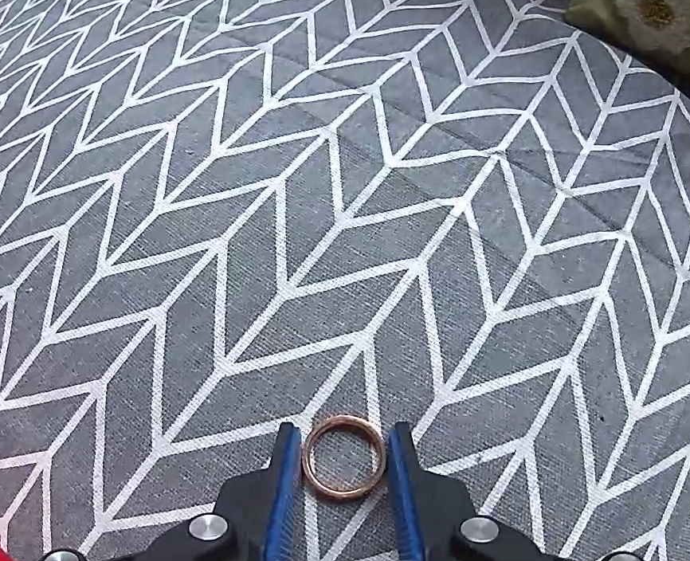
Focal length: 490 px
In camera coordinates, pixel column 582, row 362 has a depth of 13.6 centimeters.
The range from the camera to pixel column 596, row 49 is 19.5 centimeters.
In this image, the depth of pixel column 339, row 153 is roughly 17.0 centimeters.
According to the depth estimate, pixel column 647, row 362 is 13.5 centimeters from the camera.
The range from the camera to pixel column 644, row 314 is 14.2 centimeters.
